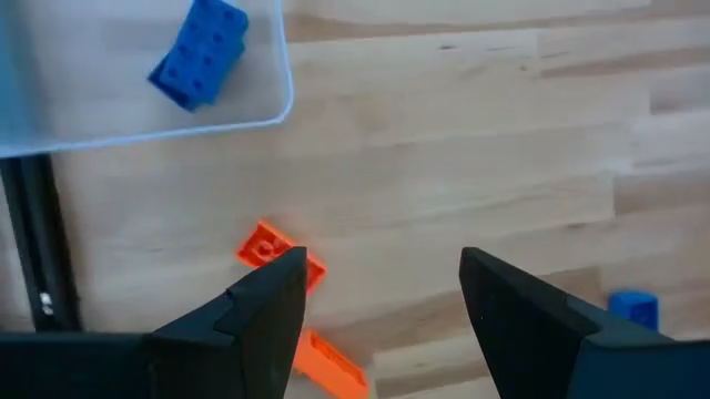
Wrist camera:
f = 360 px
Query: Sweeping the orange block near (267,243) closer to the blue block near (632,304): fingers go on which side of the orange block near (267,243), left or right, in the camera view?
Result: Left.
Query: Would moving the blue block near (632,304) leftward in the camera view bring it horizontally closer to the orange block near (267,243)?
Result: Yes.
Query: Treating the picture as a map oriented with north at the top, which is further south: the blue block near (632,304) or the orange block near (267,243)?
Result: The blue block.
